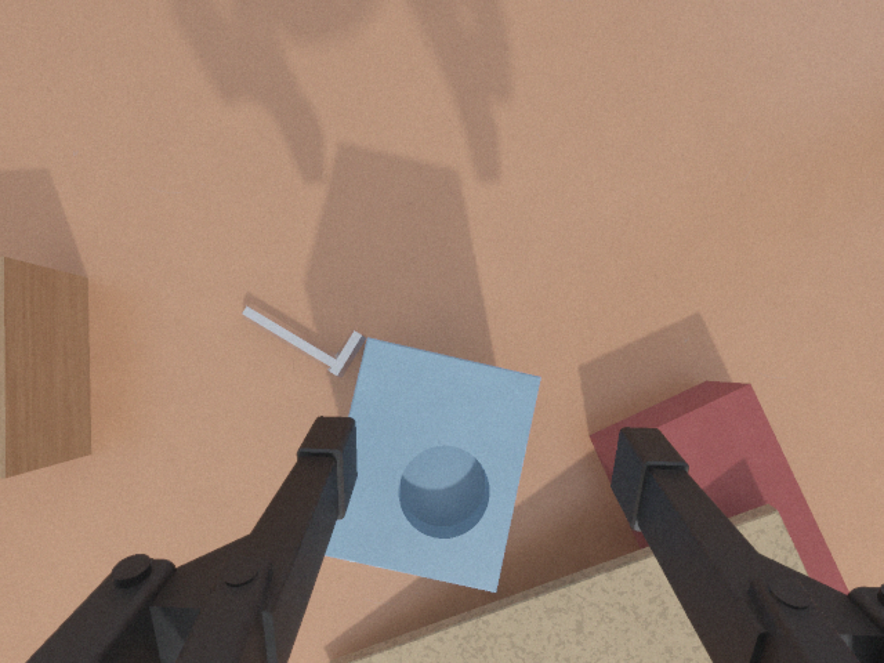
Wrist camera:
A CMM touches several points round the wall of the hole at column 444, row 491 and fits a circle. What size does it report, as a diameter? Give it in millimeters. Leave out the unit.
25

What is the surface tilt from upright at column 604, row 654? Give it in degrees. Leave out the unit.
78

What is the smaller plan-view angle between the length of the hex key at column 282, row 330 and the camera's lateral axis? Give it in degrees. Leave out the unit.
31

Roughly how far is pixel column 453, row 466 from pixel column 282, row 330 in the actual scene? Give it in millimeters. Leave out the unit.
104

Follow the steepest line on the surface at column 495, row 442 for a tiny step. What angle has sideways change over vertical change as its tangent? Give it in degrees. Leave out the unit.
90

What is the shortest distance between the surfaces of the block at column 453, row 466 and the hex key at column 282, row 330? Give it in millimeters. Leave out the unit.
10

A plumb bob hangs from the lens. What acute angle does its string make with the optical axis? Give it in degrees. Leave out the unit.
4

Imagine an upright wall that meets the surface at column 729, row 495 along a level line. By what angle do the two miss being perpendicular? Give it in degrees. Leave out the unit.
0

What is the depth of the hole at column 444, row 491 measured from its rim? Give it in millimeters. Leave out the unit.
10

